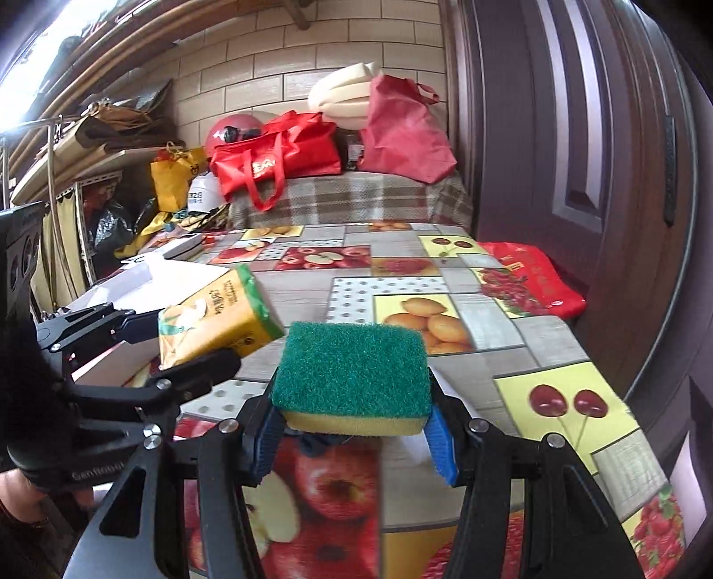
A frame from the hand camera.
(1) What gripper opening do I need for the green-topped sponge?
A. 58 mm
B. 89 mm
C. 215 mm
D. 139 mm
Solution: A
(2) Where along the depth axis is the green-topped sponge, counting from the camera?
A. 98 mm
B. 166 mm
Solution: A
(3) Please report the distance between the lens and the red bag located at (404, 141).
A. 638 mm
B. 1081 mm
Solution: A
